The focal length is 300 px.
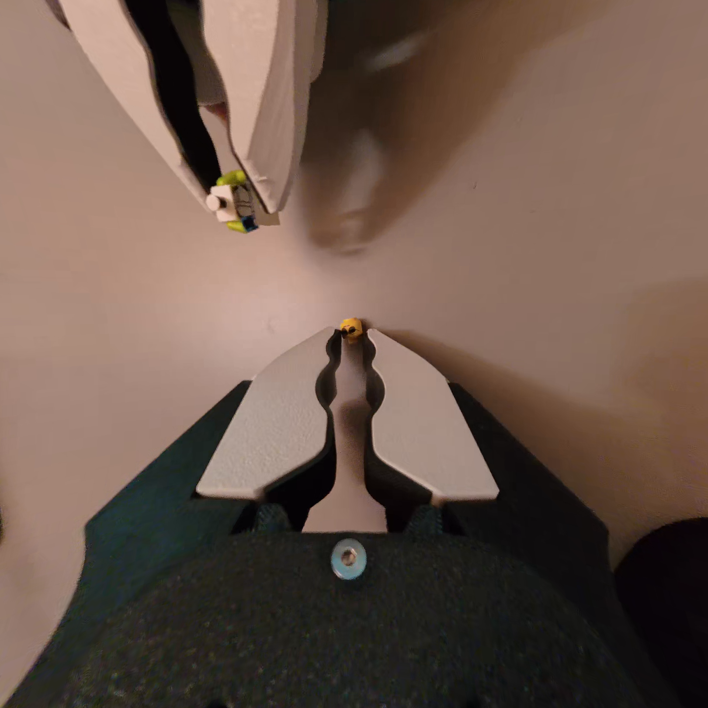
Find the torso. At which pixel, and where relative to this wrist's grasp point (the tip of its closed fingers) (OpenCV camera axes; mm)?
(226,202), offset (-43, -43, -41)

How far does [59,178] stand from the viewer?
7.22 inches

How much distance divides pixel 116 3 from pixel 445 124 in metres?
0.12

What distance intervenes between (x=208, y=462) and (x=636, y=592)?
0.17 metres

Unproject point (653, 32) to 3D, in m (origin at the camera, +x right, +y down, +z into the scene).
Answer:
(0.114, -0.123, 0.113)

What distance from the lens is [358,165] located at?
0.14 m

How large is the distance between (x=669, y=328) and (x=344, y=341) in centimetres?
13.6

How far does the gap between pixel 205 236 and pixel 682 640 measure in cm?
27.5

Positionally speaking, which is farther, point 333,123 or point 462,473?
point 333,123

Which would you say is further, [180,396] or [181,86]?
[180,396]

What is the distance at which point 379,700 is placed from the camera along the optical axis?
36mm

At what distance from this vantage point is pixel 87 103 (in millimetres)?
174

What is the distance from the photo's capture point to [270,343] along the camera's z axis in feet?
0.53

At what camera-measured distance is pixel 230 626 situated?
42mm

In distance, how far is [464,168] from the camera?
0.13 meters

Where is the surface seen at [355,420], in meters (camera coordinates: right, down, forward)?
(0.001, 0.035, 0.154)

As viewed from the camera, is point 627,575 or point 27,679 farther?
point 627,575

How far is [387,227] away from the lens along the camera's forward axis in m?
0.14
